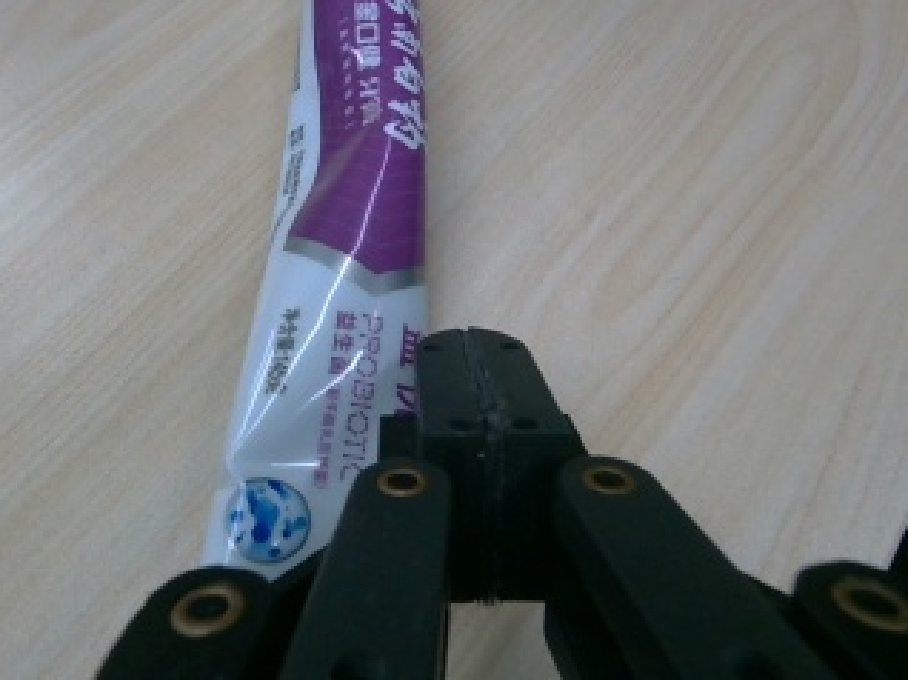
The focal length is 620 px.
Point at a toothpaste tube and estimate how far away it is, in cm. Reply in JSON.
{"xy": [338, 324], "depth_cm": 10.6}
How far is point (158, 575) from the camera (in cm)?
11.4
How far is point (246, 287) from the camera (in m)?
0.14
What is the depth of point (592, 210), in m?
0.15
